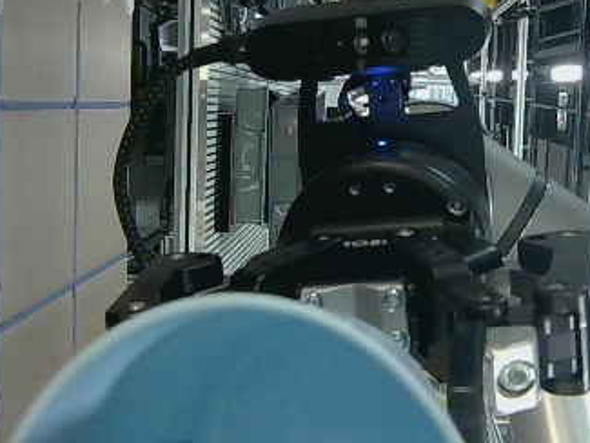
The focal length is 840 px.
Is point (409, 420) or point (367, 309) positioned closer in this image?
point (409, 420)

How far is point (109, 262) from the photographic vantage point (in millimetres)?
1302

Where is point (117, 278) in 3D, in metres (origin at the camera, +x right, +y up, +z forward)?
(-0.272, -0.086, 1.350)

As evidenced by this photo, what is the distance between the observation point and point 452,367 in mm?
185

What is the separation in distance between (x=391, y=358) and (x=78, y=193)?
1.047 m

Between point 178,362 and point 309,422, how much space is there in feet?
0.098

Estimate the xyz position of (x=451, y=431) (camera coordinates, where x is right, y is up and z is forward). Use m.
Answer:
(0.028, -0.037, 0.149)

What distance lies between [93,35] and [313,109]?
0.944 metres

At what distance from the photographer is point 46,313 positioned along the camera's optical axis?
1.081 metres

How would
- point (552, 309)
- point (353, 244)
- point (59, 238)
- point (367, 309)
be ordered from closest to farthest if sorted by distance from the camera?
point (552, 309)
point (367, 309)
point (353, 244)
point (59, 238)

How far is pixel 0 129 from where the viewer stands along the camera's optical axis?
3.019 ft

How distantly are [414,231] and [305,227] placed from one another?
0.121 feet

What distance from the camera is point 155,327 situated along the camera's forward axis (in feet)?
0.493

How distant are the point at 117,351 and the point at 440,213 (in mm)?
145

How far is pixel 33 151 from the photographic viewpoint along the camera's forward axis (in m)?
1.009

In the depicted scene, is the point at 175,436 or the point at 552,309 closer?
the point at 175,436

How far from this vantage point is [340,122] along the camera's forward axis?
0.294m

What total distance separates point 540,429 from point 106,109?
0.982 m

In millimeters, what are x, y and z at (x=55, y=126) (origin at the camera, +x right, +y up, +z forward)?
(-293, 119, 1065)

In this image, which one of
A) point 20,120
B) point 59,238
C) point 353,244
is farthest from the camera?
point 59,238

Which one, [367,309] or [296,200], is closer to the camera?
[367,309]

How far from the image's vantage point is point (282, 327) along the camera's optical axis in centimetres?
15.9

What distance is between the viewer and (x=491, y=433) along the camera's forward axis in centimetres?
18.2
